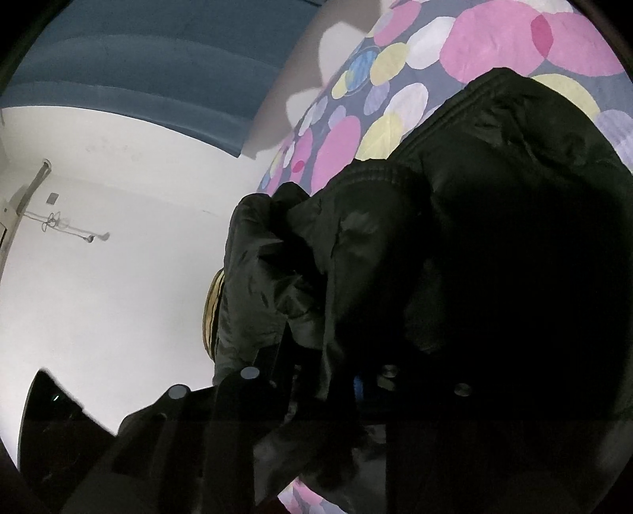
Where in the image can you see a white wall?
[99,277]

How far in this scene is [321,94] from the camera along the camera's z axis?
0.545 metres

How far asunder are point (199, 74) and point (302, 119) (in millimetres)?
365

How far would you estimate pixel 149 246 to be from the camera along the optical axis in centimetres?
107.7

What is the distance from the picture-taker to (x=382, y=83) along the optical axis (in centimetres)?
30.2

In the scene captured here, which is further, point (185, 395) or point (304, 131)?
point (304, 131)

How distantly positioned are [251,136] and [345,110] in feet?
1.902

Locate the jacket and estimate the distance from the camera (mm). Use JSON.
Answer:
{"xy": [455, 257], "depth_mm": 126}

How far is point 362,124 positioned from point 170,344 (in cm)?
124.8

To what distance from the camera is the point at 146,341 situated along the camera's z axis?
0.963m

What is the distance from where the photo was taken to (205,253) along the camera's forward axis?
1.261 metres

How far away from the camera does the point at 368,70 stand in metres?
0.342

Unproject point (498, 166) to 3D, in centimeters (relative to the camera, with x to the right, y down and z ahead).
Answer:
(11.7, -6.6, 11.8)

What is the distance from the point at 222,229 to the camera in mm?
1349

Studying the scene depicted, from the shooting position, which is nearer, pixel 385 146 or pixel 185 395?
pixel 185 395

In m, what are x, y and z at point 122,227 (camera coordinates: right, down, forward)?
(-1.084, -0.216, 0.995)

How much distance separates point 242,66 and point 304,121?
259mm

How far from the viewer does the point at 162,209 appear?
3.797ft

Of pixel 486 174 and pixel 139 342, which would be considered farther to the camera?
pixel 139 342
